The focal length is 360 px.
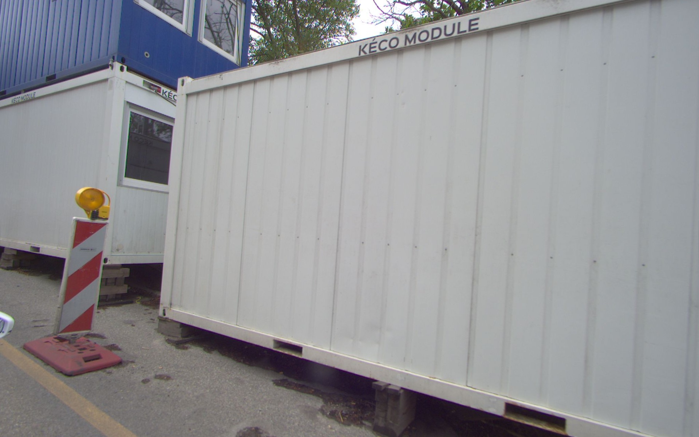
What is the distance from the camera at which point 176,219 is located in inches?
169

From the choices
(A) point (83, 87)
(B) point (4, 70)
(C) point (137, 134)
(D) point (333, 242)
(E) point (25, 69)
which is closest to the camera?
(D) point (333, 242)

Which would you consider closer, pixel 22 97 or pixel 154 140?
pixel 22 97

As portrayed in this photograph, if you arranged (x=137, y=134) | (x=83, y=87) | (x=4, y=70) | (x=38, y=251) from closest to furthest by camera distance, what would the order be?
(x=83, y=87), (x=38, y=251), (x=4, y=70), (x=137, y=134)

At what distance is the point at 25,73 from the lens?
21.7 ft

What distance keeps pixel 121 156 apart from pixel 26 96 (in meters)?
3.08

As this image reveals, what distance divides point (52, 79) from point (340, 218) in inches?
252

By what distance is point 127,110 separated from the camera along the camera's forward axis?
5.32 meters

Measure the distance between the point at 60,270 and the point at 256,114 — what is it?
19.9ft

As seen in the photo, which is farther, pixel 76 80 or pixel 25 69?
pixel 25 69

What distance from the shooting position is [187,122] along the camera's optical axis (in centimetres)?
427

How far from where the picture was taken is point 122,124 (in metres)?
5.27

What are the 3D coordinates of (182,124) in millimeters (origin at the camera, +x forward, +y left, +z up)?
(4295, 2018, 1197)

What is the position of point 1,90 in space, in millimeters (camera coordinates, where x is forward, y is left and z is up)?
(7079, 6886, 2618)

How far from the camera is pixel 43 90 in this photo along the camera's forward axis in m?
6.14

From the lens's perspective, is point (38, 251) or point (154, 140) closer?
point (38, 251)

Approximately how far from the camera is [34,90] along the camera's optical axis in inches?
254

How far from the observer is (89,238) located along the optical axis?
130 inches

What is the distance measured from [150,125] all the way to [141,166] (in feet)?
3.83

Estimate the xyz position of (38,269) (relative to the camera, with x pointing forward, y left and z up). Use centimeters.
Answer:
(670, 583, -74)

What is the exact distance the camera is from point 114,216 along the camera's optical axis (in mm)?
5125

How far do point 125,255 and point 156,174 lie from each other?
289cm

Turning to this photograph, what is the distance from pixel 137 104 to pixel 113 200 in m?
1.45
